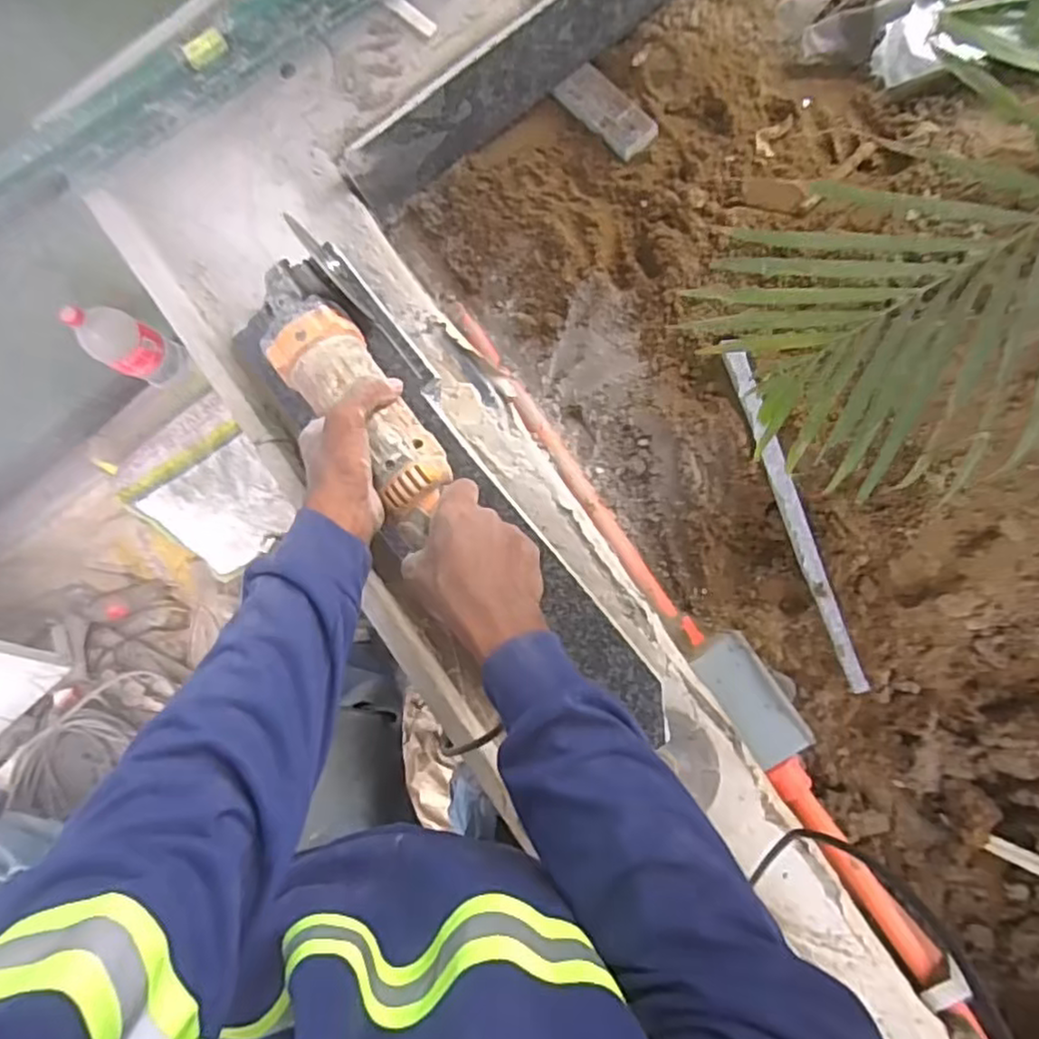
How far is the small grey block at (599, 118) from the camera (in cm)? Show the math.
Opposite edges: (568, 76), (647, 149)
Real size ≈ 10.9 cm
Size in the image = √((647 − 568)² + (149 − 76)²) = 108 px
Focal length ≈ 690 px
Distance = focal length × real size ÷ size in the image = 690 × 10.9 ÷ 108 = 69.6 cm
